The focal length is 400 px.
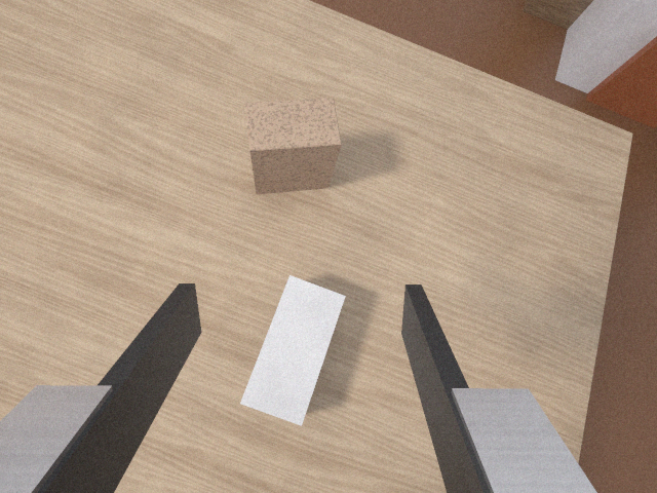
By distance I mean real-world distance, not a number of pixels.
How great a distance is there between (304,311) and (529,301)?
0.236 metres

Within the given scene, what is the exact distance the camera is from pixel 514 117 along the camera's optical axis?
0.456 m

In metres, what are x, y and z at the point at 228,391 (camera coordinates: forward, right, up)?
(0.345, -0.087, -0.127)

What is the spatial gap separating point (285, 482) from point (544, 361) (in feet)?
0.877

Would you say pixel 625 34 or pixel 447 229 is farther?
pixel 625 34

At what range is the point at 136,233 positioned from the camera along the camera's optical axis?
0.370m

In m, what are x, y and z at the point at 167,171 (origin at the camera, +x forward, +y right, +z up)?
(0.389, -0.158, 0.074)

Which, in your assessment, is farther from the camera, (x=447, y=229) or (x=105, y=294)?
(x=447, y=229)

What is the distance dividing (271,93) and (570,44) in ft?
5.497

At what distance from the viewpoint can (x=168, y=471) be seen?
1.064 ft

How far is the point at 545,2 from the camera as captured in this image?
5.246 ft

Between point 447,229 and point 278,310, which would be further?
point 447,229

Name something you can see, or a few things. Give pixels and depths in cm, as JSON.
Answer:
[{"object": "box", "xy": [293, 144], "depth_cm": 31.2}, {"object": "block", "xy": [294, 350], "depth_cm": 31.4}]

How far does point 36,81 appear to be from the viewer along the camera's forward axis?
1.298 ft

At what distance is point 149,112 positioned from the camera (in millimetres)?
402

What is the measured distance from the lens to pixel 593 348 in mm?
396

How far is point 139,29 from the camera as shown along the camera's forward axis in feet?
1.394

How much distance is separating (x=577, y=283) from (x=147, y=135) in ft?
1.529
